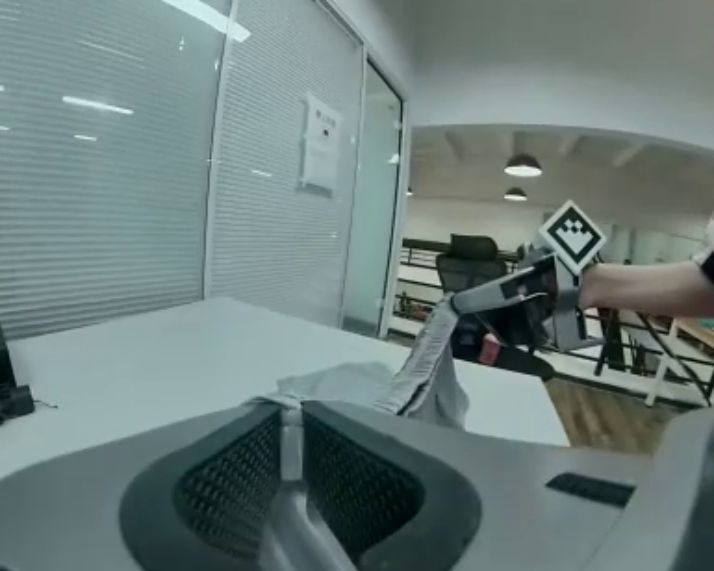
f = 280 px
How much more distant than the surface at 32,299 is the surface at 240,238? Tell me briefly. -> Estimated 0.62 metres.
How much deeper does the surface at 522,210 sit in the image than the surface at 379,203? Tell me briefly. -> 1.87 metres.
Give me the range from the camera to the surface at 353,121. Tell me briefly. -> Maybe 1.66 metres.
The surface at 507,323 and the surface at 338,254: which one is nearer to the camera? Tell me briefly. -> The nearer one is the surface at 507,323.
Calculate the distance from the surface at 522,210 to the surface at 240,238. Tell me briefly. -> Around 4.46 metres, point to point.
